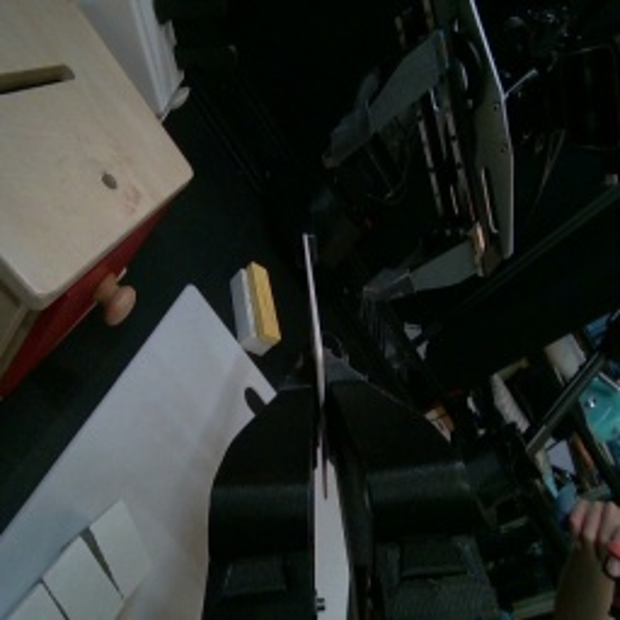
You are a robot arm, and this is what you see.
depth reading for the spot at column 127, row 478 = 11 in
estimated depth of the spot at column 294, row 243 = 22 in
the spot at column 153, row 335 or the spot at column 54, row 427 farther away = the spot at column 153, row 335
